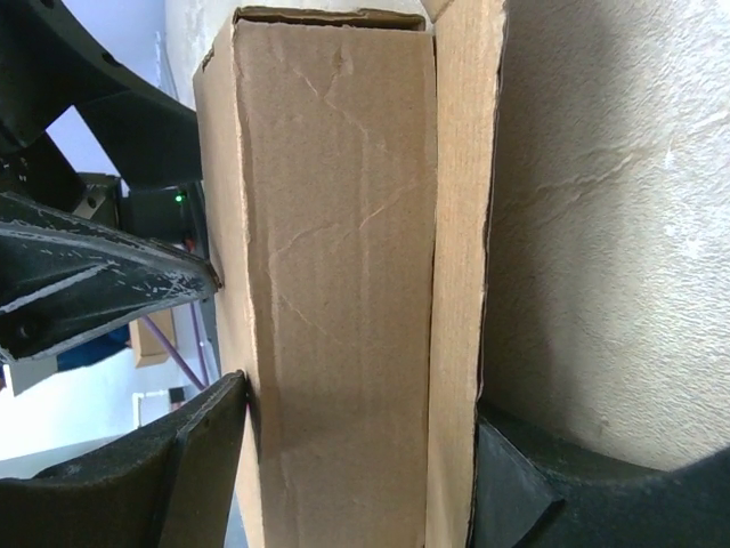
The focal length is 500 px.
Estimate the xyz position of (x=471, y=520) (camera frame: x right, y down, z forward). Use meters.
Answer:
(0.021, 0.049, 0.100)

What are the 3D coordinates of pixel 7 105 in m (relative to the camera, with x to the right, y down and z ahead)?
(-0.146, -0.069, 0.195)

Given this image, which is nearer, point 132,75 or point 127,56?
point 132,75

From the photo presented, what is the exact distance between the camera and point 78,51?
20.8 cm

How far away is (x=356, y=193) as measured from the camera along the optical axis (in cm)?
11.4

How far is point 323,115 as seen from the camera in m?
0.108

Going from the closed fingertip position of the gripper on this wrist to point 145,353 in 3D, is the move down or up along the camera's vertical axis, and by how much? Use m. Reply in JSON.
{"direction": "down", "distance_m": 0.125}

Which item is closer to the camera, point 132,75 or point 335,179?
point 335,179

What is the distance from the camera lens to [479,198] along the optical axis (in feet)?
0.307

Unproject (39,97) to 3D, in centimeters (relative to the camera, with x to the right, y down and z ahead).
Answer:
(-14.2, -7.7, 20.9)

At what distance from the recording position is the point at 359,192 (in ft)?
0.374

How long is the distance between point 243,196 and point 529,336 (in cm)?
7.4

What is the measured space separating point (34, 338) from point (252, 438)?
0.106 m

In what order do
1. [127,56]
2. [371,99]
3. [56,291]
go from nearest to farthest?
[371,99], [56,291], [127,56]

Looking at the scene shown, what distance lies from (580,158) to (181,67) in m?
0.535

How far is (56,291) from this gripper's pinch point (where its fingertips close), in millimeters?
107

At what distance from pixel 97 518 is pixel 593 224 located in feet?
0.316

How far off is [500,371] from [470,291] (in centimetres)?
4.0

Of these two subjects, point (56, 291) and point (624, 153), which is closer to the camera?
point (624, 153)

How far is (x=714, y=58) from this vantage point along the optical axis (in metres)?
0.078

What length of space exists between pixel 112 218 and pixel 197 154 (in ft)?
0.984

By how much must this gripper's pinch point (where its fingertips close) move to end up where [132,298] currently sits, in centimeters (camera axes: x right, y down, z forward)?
(-7.4, -2.9, 2.5)

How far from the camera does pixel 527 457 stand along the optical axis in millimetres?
79

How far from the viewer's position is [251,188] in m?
0.110

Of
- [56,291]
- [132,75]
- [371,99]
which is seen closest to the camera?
[371,99]

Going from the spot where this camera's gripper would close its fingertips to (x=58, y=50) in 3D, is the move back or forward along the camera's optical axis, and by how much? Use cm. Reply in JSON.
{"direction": "forward", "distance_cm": 6.2}

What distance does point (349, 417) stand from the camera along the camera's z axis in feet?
0.413
